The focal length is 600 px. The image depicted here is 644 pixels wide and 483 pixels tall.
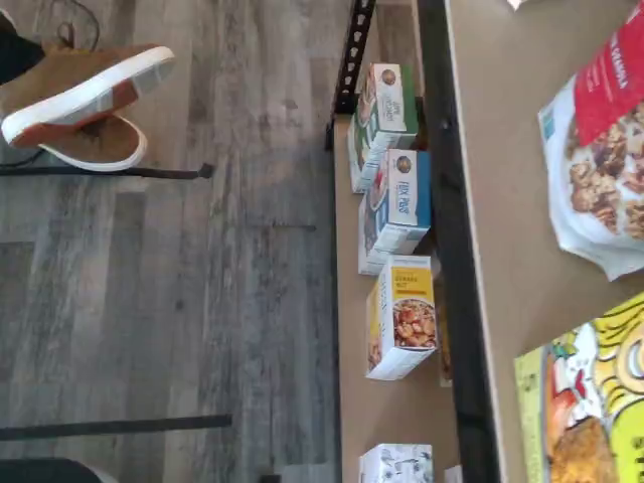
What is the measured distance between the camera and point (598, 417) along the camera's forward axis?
0.792 ft

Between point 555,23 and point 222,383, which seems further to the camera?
point 222,383

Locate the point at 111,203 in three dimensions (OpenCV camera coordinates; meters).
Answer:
(-0.404, -0.090, 1.123)

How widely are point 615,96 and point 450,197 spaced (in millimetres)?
118

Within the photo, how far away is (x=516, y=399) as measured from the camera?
0.314 m

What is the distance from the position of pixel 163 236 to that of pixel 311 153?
1.091 feet

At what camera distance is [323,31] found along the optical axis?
134.9 centimetres

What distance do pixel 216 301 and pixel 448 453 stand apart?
0.460 m

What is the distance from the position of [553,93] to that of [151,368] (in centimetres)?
81.0

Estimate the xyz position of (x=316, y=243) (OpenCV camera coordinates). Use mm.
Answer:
(-26, -18, 1132)

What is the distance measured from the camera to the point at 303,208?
45.60 inches

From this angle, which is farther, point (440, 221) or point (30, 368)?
point (30, 368)

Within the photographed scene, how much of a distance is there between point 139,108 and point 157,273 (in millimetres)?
360

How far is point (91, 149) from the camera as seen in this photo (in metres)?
1.090

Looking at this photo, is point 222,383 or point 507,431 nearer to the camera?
point 507,431

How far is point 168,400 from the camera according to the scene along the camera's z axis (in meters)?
0.990

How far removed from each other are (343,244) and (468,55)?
0.664m

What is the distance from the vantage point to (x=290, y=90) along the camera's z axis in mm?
1271

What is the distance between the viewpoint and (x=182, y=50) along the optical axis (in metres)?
1.286

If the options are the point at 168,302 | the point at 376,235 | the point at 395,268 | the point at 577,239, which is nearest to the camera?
the point at 577,239

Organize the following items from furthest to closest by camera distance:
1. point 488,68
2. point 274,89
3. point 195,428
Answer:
point 274,89 → point 195,428 → point 488,68

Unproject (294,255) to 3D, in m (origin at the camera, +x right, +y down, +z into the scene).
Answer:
(-0.067, 0.005, 1.116)

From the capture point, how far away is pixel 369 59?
1.333 metres
